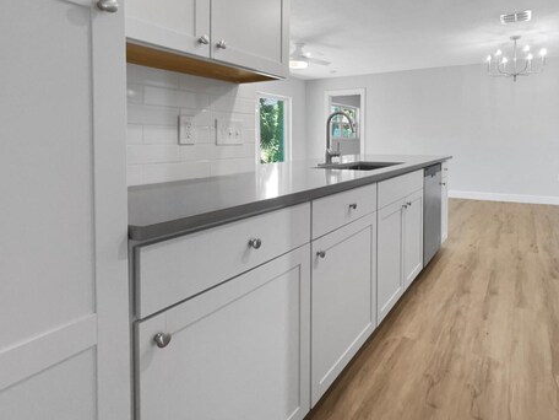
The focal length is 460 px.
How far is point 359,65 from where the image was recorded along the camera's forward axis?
803 cm

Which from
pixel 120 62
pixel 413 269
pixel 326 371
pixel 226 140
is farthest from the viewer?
pixel 413 269

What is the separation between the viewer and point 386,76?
873 centimetres

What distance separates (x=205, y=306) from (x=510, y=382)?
1.51 meters

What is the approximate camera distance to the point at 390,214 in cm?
234

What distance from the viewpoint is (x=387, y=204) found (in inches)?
90.2

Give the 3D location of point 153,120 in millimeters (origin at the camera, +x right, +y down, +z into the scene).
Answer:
(-455, -324, 1737)

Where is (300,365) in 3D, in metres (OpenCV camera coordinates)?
(0.07, 0.49, 1.42)

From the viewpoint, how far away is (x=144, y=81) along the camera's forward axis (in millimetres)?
1695

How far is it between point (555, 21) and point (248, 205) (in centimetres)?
554

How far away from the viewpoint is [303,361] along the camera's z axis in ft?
4.68

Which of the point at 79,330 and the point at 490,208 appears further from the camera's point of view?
the point at 490,208

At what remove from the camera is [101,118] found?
77cm

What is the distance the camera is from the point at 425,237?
3261mm

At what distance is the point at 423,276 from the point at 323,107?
6864 mm

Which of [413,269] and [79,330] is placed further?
[413,269]

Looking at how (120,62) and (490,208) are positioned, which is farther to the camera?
(490,208)

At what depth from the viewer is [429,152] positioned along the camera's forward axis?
8453mm

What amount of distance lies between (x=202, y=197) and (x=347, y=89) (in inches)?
336

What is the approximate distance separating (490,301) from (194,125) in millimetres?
2145

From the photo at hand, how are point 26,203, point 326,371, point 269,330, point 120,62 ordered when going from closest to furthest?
point 26,203 → point 120,62 → point 269,330 → point 326,371

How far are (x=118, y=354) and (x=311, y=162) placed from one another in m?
2.34

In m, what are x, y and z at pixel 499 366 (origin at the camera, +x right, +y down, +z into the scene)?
(1.01, 0.72, 1.98)
